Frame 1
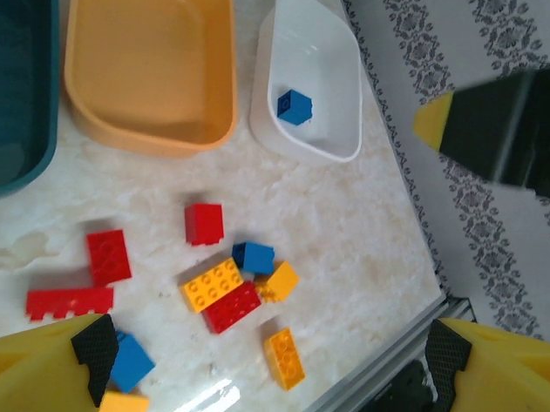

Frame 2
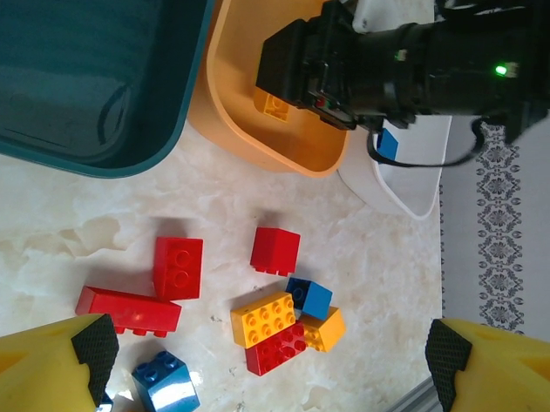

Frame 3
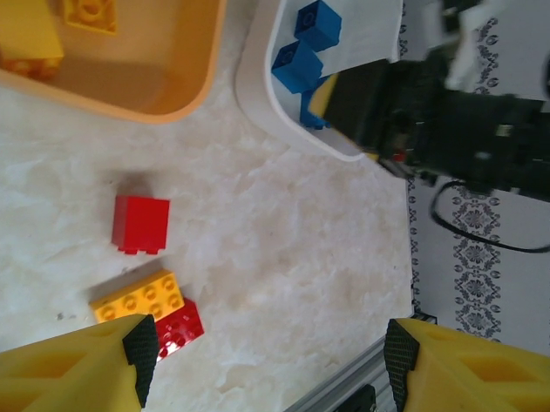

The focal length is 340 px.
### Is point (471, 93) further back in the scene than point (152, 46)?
No

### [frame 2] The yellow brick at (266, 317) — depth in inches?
12.7 inches

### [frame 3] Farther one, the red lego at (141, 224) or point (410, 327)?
The red lego at (141, 224)

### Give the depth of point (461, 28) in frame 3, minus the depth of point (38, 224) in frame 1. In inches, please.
-2.9 inches

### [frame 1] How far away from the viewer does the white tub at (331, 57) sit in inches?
22.3 inches

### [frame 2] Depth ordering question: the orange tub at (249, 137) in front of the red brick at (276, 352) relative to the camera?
Yes

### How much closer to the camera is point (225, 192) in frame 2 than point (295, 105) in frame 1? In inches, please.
6.2 inches

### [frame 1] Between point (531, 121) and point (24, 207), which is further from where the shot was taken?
Point (24, 207)

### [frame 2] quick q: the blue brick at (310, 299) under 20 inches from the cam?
Yes

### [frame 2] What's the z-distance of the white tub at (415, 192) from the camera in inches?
19.1 inches

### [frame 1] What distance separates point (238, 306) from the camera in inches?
14.7 inches

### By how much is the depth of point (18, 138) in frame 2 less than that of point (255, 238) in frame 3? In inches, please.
5.7 inches

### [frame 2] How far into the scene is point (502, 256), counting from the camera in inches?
25.1 inches

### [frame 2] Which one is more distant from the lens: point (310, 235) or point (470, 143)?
Point (470, 143)

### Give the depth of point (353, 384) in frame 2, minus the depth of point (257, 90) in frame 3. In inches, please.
6.2 inches

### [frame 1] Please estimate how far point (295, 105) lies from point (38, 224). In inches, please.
13.3 inches

